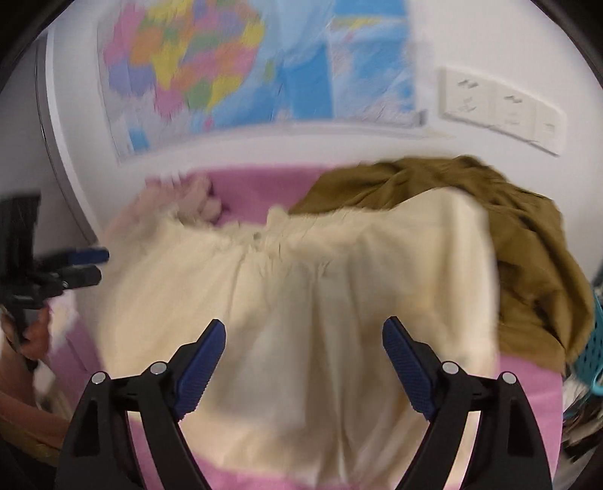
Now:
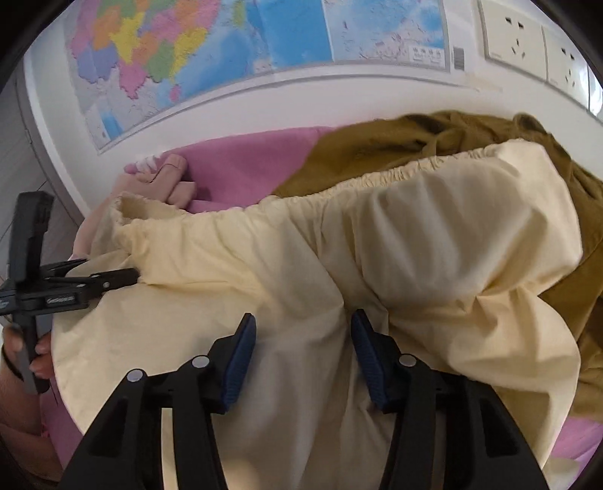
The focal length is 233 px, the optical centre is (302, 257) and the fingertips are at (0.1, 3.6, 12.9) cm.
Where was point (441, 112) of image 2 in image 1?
[404, 158]
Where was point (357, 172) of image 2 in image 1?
[344, 201]
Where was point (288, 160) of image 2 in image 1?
[296, 188]
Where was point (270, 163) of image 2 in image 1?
[282, 189]
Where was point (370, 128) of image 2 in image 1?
[354, 171]
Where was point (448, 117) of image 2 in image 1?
[407, 162]
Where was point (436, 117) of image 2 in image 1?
[399, 163]
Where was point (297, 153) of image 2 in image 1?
[304, 184]
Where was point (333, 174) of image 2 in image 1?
[329, 201]
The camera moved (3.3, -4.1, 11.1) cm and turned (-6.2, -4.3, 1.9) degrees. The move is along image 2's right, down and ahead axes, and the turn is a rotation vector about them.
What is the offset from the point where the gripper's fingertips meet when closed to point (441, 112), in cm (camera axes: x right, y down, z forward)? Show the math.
Same point in image 1: (404, 158)
Lens distortion: too large to triangulate
Depth ~ 18.1 cm
Right of the camera ~ 15.0 cm
Down from the camera ~ -15.7 cm
Offset = (right, down, depth) - fingertips = (15.0, -15.7, 18.1) - (0.1, 3.6, 12.9) = (14.9, -19.3, 5.2) cm
Between the fingers? no
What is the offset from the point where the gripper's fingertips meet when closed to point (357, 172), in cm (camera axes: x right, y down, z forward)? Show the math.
Same point in image 1: (344, 201)
Lens distortion: small
With the camera's turn undone = (344, 201) rotated by (6.2, 4.3, -1.9) degrees = (362, 171)
Parallax in x = 362 - 357 = 5 px, too small to triangulate
Depth ~ 22.9 cm
Right of the camera ~ 5.8 cm
Down from the camera ~ -8.9 cm
Offset = (right, down, depth) - fingertips = (5.8, -8.9, 22.9) - (0.1, 3.6, 12.9) = (5.7, -12.5, 10.0) cm
Between the fingers? no
